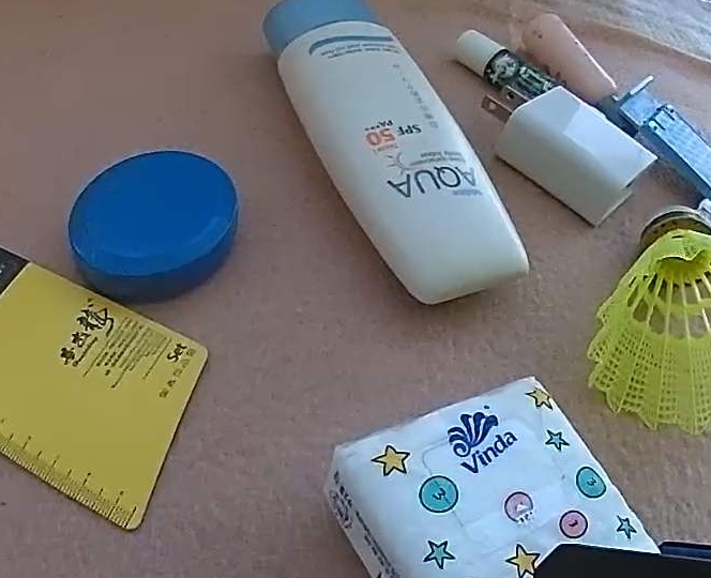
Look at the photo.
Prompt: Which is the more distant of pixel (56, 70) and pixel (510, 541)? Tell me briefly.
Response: Pixel (56, 70) is the more distant one.

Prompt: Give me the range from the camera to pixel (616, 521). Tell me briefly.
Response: Its depth is about 11.9 centimeters.

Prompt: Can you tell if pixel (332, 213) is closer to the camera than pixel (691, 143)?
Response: Yes

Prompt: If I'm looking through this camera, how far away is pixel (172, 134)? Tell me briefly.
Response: Maybe 22.1 centimeters.

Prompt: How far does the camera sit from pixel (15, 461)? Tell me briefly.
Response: Roughly 14.5 centimeters.

